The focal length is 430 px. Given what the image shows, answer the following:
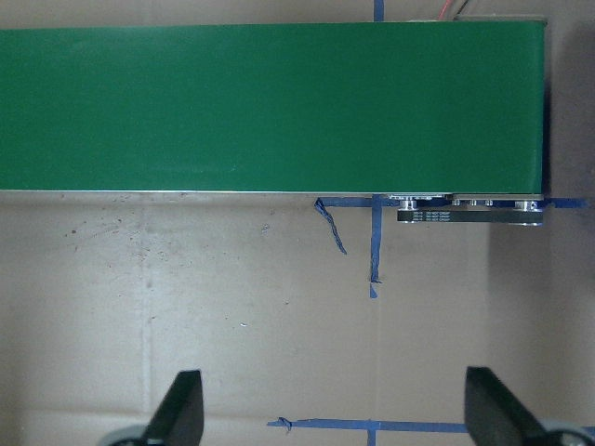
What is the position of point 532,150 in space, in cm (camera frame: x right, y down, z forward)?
(20.0, -6.0, 37.5)

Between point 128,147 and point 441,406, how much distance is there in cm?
41.2

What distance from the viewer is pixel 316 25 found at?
1.249ft

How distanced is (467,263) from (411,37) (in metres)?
0.23

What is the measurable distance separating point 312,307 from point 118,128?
262 millimetres

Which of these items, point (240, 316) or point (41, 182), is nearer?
point (41, 182)

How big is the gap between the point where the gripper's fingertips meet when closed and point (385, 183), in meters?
0.25

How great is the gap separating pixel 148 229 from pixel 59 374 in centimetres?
19.6

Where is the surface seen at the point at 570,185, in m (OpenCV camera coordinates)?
(0.276, -0.036, 0.442)

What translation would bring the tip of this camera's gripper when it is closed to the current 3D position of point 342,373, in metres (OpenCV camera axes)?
(0.032, 0.106, 0.304)

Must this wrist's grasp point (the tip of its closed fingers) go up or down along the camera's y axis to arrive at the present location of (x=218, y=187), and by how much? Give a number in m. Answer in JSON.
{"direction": "up", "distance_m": 0.090}

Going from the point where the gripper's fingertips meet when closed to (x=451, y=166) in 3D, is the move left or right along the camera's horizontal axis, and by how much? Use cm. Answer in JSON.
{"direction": "right", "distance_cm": 12.0}

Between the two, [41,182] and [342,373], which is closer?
[41,182]

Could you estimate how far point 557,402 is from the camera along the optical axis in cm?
45.2

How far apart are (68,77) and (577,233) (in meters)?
0.52

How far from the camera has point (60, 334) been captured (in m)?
0.48

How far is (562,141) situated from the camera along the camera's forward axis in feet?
1.45

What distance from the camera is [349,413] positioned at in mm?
465

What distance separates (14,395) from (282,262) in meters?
0.34

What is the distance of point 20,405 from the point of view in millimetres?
487

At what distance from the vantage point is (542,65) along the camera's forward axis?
1.226 ft

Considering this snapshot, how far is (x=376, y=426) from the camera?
1.520ft

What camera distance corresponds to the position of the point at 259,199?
0.46m

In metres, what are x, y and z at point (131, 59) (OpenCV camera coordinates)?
(-0.156, -0.146, 0.390)

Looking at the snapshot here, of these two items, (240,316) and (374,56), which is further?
(240,316)
